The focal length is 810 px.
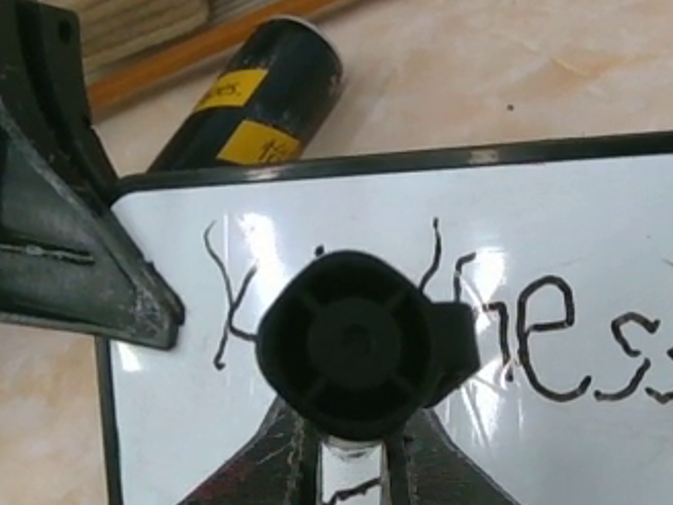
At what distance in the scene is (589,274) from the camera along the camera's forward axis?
0.656 ft

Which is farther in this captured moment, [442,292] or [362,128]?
[362,128]

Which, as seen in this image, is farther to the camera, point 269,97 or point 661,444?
point 269,97

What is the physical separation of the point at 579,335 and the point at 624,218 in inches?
1.24

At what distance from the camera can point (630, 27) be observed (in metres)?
0.43

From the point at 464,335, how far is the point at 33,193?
0.659ft

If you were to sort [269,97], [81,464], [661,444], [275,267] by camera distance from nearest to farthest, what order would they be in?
[661,444], [275,267], [81,464], [269,97]

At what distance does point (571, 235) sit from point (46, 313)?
0.16 m

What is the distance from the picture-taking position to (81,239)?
0.25 meters

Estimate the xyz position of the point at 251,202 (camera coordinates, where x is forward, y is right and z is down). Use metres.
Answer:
(0.239, -0.025, -0.015)

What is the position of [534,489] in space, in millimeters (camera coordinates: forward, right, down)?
(207, 52, 62)

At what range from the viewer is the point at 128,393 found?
0.26 meters

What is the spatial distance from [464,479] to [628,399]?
4.58 inches

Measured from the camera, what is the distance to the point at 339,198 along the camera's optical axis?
0.748 feet

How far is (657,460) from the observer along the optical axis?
19.4 centimetres

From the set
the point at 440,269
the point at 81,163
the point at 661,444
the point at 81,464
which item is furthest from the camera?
the point at 81,464

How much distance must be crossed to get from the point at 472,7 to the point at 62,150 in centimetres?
30.9

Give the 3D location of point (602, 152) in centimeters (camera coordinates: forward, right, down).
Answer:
(19.7, 6.6, -2.5)

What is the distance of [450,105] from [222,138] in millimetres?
127

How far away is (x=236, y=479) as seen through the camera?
9.6cm

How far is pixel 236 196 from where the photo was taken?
0.792 ft

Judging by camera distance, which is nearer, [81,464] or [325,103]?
[81,464]

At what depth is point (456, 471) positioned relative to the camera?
99mm
